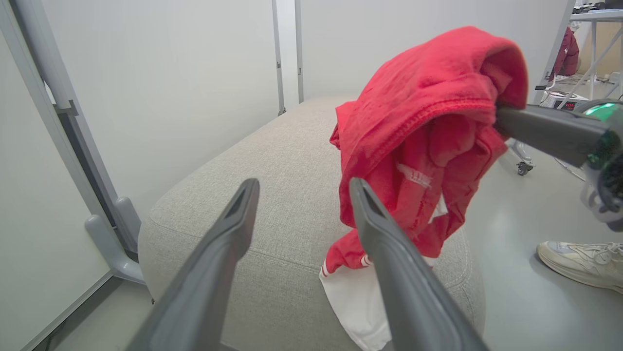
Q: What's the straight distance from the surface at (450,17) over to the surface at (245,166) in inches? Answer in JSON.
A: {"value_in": 45.4}
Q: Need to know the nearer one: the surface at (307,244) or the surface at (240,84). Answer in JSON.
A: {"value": "surface at (307,244)"}
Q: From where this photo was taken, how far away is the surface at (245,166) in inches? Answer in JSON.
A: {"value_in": 19.3}
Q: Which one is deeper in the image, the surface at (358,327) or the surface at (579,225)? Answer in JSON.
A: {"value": "surface at (579,225)"}
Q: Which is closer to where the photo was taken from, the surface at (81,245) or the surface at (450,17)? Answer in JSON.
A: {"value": "surface at (81,245)"}
